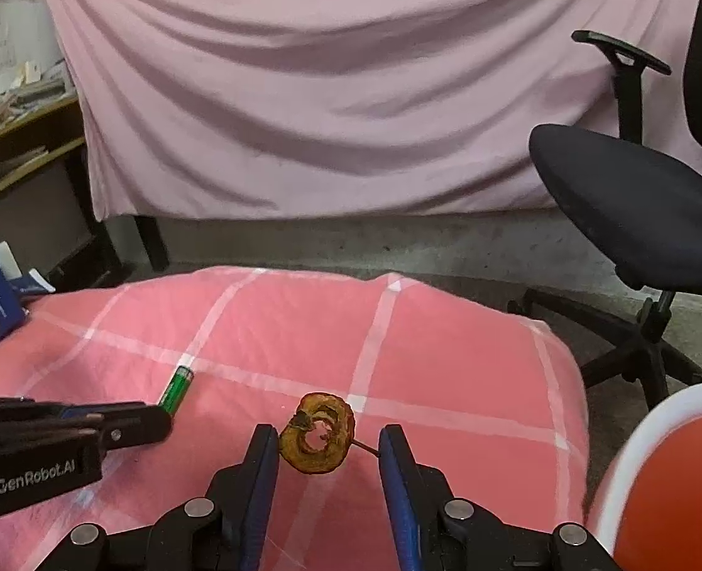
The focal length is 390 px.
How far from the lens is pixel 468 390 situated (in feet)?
0.602

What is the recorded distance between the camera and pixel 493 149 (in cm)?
80.0

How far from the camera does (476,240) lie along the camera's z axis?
1.029m

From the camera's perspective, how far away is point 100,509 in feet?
0.414

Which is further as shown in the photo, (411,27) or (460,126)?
(460,126)

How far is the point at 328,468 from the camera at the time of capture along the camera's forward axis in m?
0.110

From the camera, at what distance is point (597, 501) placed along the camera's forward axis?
0.135 meters

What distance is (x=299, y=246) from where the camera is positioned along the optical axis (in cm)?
118.0

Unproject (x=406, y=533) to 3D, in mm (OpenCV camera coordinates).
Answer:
(13, 53, 70)

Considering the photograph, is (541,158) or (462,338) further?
(541,158)

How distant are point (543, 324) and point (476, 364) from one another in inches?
3.88

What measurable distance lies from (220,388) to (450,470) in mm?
126

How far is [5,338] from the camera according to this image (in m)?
0.240

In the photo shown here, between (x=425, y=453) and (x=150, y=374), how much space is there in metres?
0.165

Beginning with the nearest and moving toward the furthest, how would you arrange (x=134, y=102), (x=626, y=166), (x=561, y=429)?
(x=561, y=429) < (x=626, y=166) < (x=134, y=102)

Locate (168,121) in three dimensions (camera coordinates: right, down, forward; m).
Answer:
(-0.484, -0.464, 0.905)

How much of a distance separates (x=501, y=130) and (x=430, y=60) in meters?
0.218

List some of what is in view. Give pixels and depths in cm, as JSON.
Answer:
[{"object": "battery", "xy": [178, 388], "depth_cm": 19.1}]
